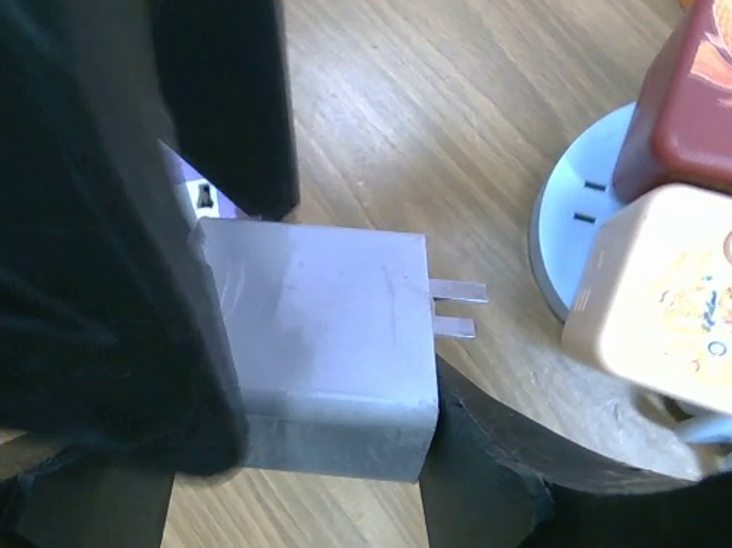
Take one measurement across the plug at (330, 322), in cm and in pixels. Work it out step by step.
True span ≈ 5.7 cm
Opposite edges: (301, 471), (349, 228)
Apparent span = √((349 − 301)² + (471 − 228)²) = 248 px
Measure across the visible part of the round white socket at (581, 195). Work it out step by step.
True span ≈ 7.6 cm
Opposite edges: (538, 284), (626, 105)
Apparent span = √((626 − 538)² + (284 − 105)²) = 199 px
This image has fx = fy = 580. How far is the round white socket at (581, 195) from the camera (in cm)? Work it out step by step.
Depth = focal length × true span / apparent span = 580 × 7.6 / 199 = 22.2 cm
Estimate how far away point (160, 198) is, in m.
0.059
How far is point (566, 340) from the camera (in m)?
0.181
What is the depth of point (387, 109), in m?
0.268
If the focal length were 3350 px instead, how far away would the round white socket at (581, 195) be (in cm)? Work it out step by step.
Depth = focal length × true span / apparent span = 3350 × 7.6 / 199 = 127.9 cm
